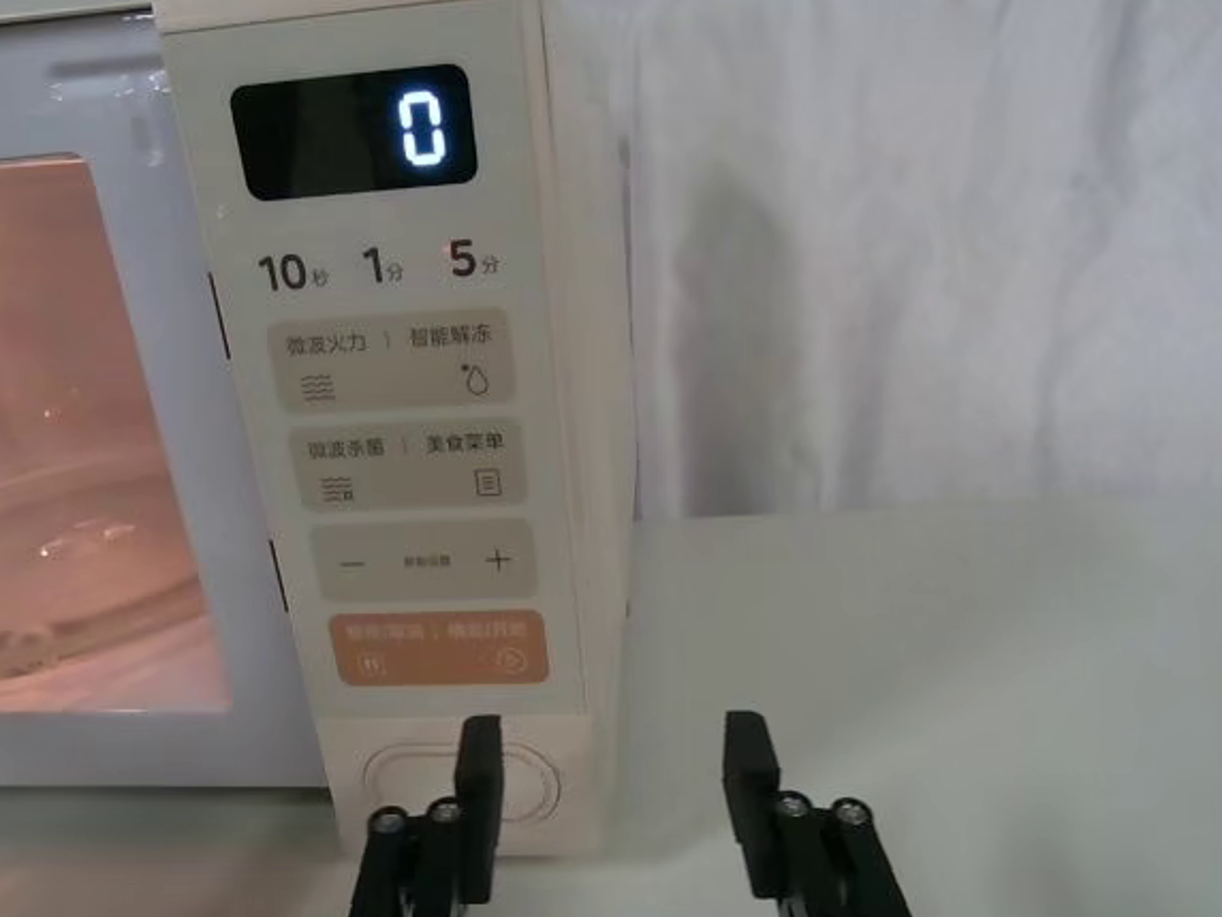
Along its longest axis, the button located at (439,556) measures 5.8 cm.
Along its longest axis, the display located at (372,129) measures 5.2 cm.
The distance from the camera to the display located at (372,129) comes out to 18.1 cm.
